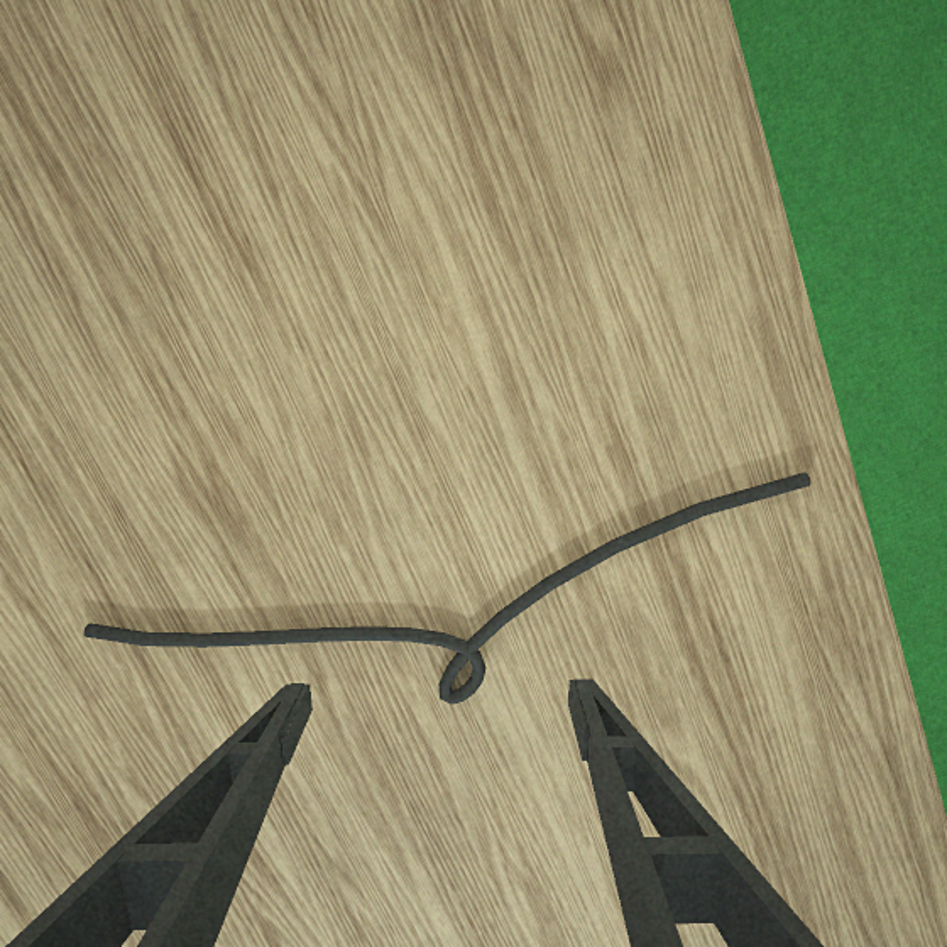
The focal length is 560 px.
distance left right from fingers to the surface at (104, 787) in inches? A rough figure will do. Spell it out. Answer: Left six inches
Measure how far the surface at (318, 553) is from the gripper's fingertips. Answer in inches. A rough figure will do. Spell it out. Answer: Four inches
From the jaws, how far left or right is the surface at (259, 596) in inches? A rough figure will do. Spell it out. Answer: Left three inches
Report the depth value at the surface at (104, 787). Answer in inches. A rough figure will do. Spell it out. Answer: Ten inches
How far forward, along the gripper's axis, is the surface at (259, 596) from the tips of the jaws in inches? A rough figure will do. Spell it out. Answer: Four inches
